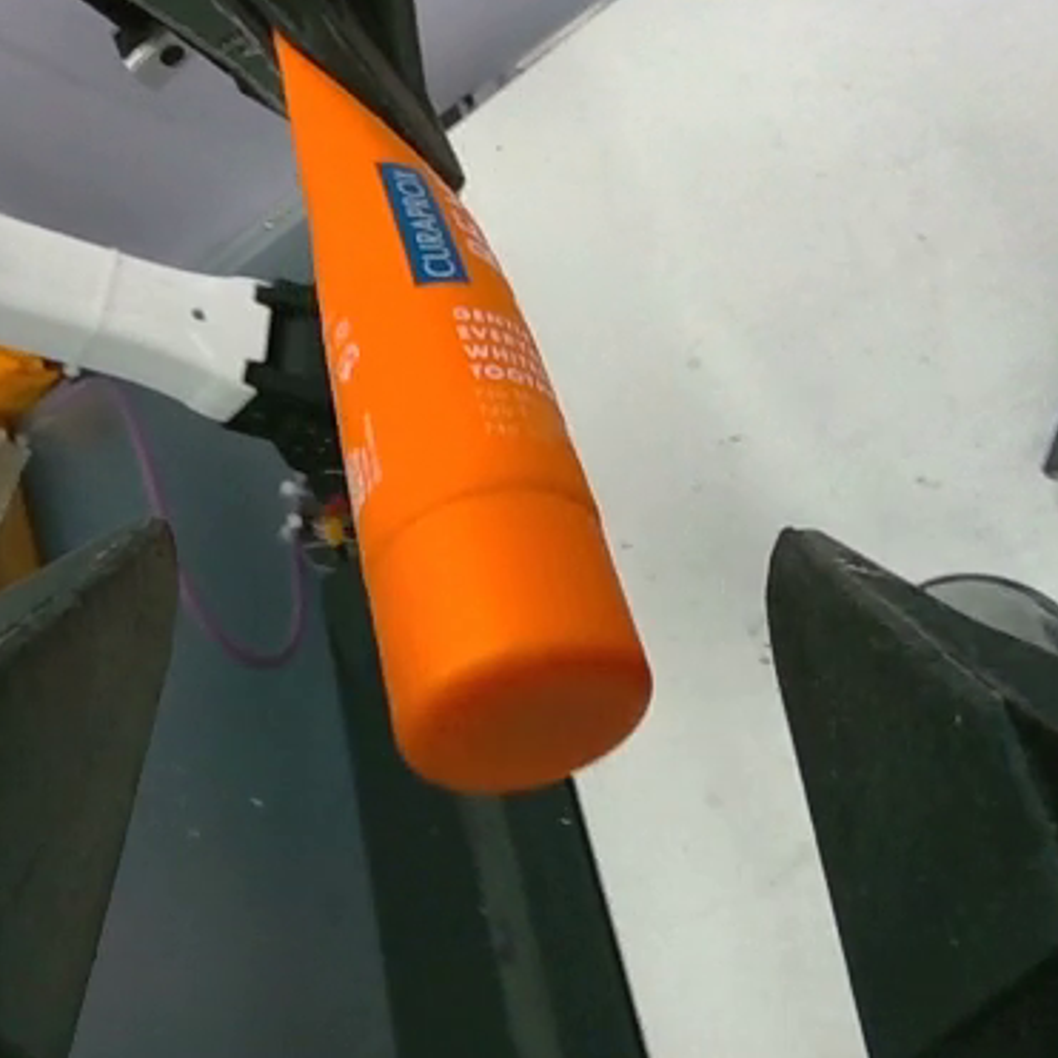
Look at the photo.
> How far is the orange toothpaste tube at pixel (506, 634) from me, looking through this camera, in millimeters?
113 millimeters
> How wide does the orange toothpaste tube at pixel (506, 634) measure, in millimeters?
28 millimeters
